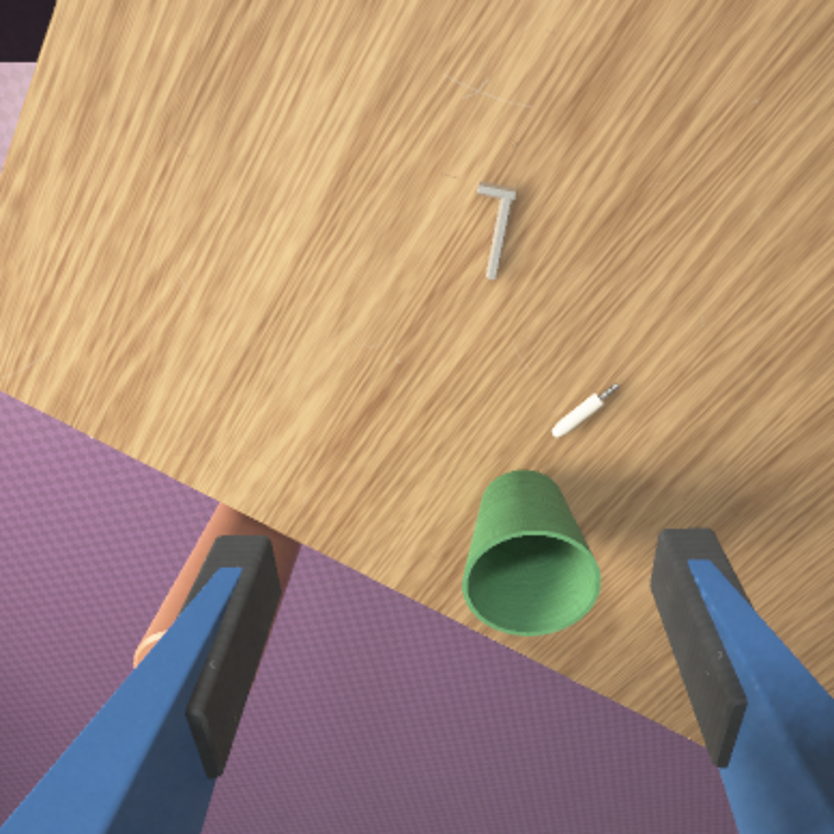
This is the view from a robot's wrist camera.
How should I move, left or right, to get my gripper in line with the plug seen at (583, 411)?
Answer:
right
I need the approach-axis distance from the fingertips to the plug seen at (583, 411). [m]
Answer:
0.262
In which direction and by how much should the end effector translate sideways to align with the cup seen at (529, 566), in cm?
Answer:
right by 4.3
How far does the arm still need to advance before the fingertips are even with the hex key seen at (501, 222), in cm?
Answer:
26.7
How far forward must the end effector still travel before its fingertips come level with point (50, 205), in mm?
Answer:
277
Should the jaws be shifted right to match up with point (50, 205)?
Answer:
No.
